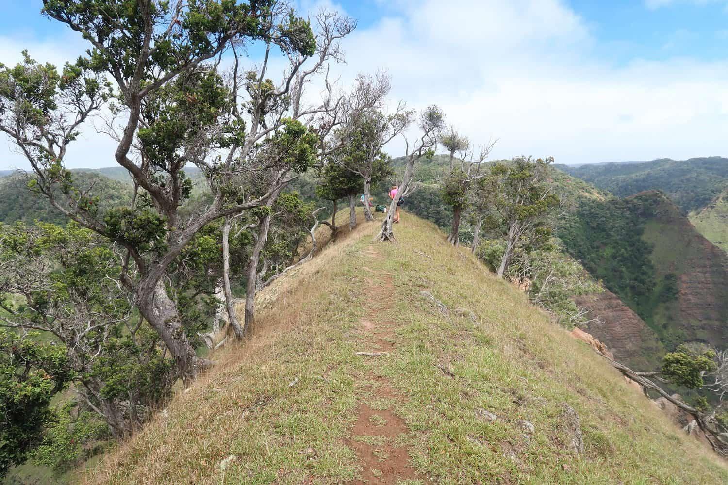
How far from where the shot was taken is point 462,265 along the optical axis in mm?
18031

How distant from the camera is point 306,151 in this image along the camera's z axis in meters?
9.08

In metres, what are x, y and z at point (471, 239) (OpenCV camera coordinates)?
(14.64, -0.43, 40.06)

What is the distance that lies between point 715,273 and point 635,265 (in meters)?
12.9

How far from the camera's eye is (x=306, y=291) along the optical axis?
12.1 metres

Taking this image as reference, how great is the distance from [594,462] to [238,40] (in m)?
12.7

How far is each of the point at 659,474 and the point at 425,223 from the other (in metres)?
22.7

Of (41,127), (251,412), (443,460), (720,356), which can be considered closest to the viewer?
(443,460)

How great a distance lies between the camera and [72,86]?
755 cm

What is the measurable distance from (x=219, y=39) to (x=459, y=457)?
34.1ft

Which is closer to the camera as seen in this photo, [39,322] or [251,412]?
[251,412]

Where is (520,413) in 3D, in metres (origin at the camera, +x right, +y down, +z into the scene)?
(3.12, 3.41, 5.84)

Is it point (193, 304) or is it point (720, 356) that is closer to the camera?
point (193, 304)

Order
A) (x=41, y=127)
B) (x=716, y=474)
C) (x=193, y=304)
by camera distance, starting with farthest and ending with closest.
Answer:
(x=193, y=304)
(x=716, y=474)
(x=41, y=127)

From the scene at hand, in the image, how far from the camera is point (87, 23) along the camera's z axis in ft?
21.2

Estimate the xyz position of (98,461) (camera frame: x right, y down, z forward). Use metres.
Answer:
(-5.48, 4.53, 6.04)

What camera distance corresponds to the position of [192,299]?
15062mm

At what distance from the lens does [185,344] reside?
9.63 metres

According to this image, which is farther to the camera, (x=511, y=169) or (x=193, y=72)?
(x=511, y=169)

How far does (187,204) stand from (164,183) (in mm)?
43256

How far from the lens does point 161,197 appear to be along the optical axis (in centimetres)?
852

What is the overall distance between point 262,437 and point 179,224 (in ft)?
24.3

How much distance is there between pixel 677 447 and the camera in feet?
30.9
